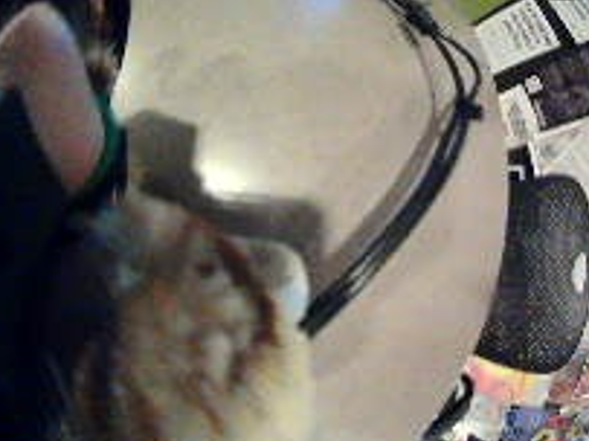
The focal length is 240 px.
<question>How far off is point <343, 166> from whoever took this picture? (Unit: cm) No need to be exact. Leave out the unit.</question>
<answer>9</answer>
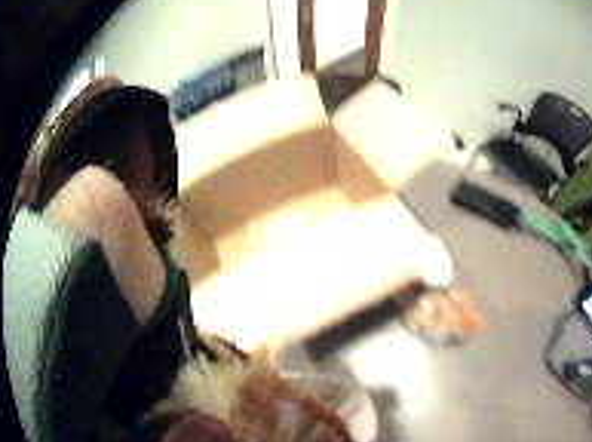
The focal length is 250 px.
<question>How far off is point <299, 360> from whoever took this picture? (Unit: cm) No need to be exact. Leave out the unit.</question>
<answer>32</answer>
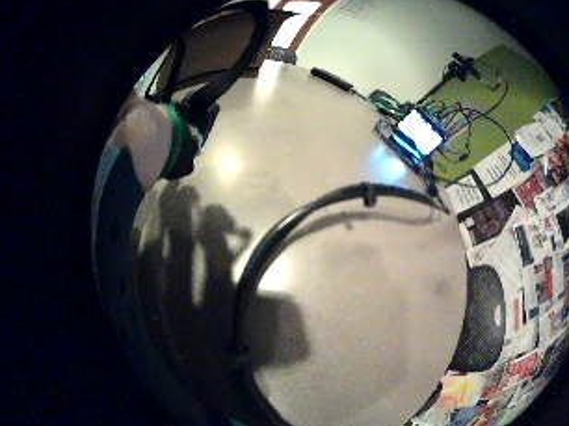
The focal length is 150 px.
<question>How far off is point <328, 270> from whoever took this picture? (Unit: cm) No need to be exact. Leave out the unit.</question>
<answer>9</answer>
